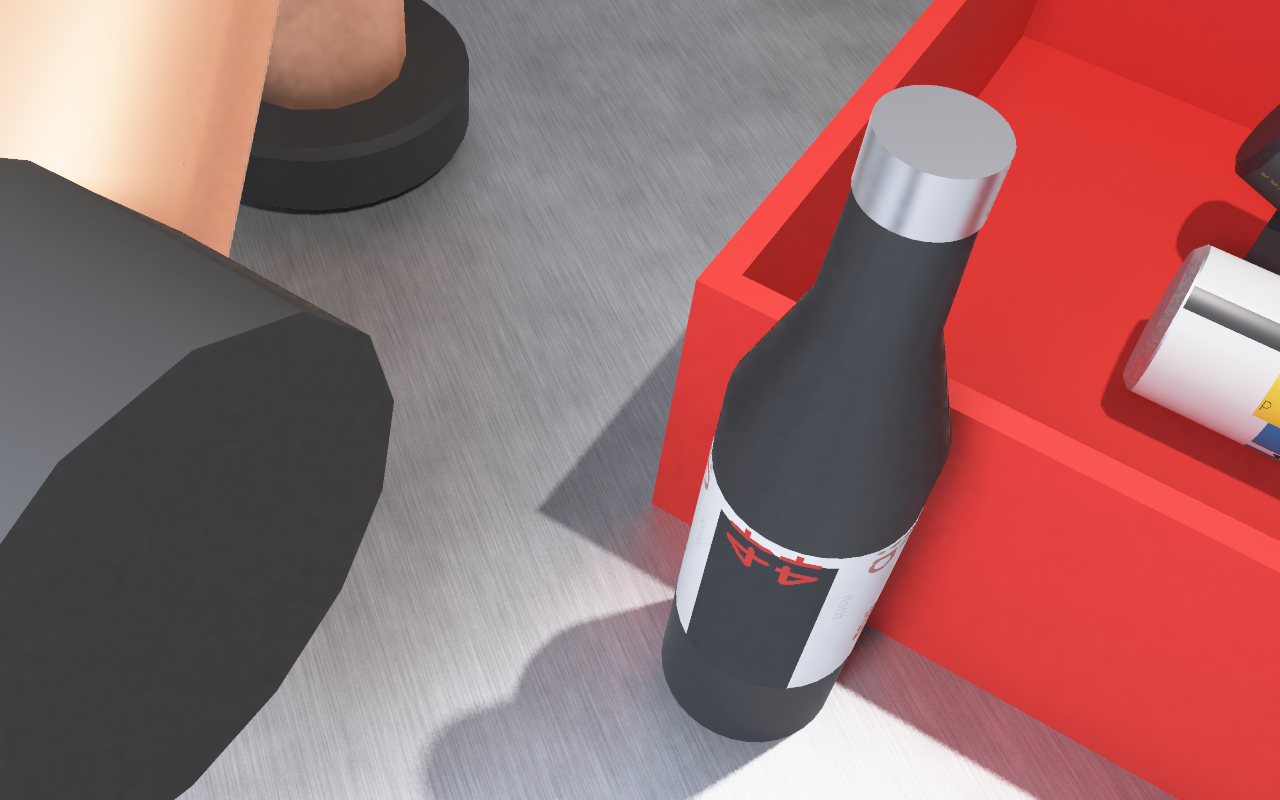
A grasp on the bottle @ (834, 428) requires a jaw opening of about 5.8cm.
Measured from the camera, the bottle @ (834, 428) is 29.4cm away.
